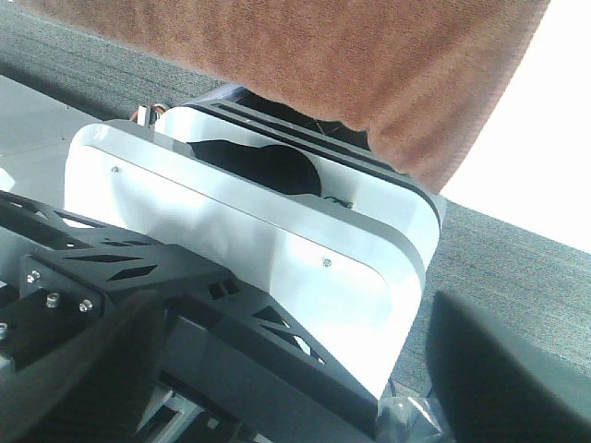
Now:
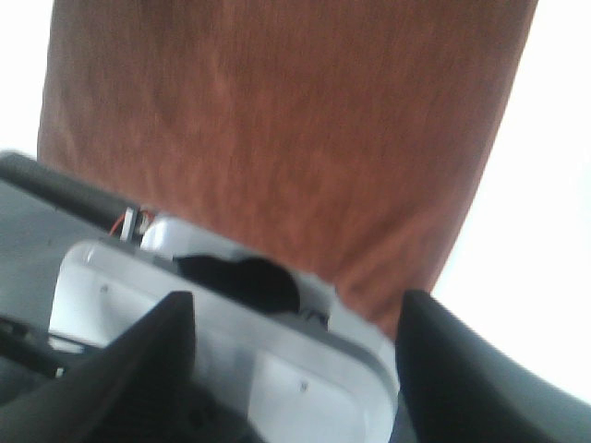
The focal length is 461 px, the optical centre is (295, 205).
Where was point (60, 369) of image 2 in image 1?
[73, 246]
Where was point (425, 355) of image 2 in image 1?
on the gripper
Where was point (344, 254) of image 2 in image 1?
[377, 88]
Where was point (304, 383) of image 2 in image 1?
[327, 260]
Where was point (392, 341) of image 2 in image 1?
[432, 190]
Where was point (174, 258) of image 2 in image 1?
[188, 143]
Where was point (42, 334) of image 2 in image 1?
[53, 215]
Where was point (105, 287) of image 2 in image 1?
[116, 168]
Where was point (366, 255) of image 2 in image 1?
[404, 87]
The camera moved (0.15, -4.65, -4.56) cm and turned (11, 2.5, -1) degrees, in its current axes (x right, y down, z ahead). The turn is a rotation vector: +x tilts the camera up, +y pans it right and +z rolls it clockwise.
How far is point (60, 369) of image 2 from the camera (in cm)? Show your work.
Match in image 1: (73, 246)
Lens distortion: small
Without the rotation = (73, 246) rotated by (-11, -2.5, 1) degrees = (37, 336)
Shift in y = 336 - 369 = -33 px
Pixels from centre = 336 - 205 = 131 px
Depth = (focal length * move down - pixels from centre * move ahead) / shift = (461 * (-4.65) - 131 * (-4.56)) / (-33) = (-2143.65 - (-597.36)) / (-33) = -1546.29 / (-33) = 46.9 cm
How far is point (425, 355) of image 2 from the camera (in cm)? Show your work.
Match in image 1: it moves with the camera, so can't triangulate
Depth ≈ 9.9 cm
